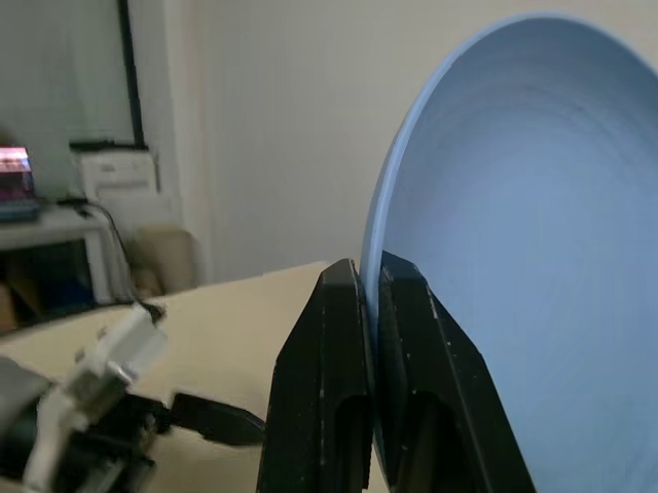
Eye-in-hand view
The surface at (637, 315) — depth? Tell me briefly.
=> Approximately 15.4 cm.
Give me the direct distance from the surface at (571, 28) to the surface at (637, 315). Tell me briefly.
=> Best guess: 10.8 cm.
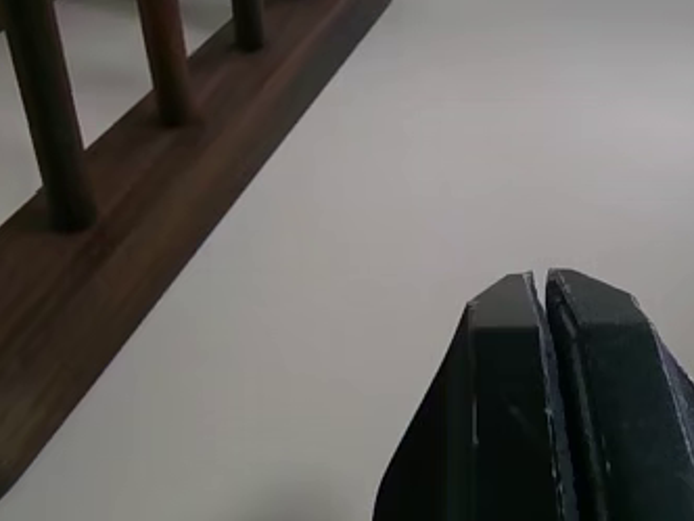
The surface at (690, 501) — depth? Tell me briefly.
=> Approximately 5.9 cm.
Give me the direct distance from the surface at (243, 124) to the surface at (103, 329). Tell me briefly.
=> Best guess: 6.3 cm.
